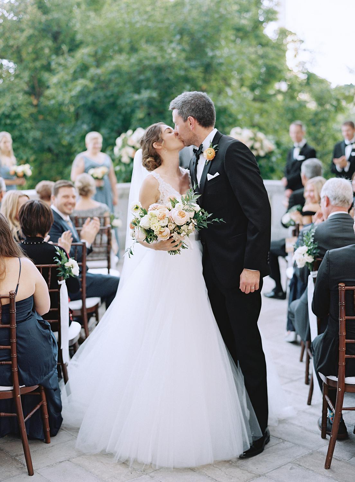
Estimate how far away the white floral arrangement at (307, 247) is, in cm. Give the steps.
Endpoints: (315, 228), (297, 267)
Actual size ~ 30.6 cm
Size in pixels = sqrt((315 - 297)**2 + (267 - 228)**2) = 43 px
Focal length ~ 540 px
Distance from the camera = focal length * actual size / size in pixels = 540 * 30.6 / 43 = 384.3 cm
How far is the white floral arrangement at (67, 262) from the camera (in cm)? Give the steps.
Endpoints: (57, 245), (65, 280)
Actual size ~ 24.1 cm
Size in pixels = sqrt((65 - 57)**2 + (280 - 245)**2) = 36 px
Distance from the camera = focal length * actual size / size in pixels = 540 * 24.1 / 36 = 361.5 cm
